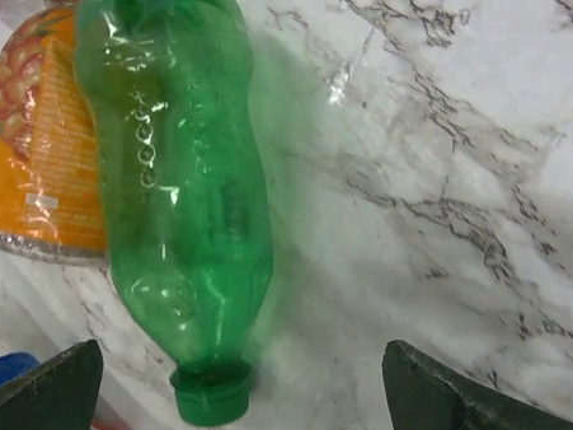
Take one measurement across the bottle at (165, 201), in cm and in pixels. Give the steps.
Actual size ≈ 5.7 cm
Edges: (103, 208), (265, 190)
Apparent size = √((265 - 103)² + (208 - 190)²) = 163 px
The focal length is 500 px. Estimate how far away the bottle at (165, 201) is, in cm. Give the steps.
Depth = focal length · actual size / apparent size = 500 · 5.7 / 163 = 17.5 cm
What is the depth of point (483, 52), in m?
0.166
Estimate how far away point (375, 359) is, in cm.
19.2
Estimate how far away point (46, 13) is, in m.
0.182
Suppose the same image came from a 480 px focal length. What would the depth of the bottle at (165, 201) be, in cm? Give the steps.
Depth = focal length · actual size / apparent size = 480 · 5.7 / 163 = 16.8 cm
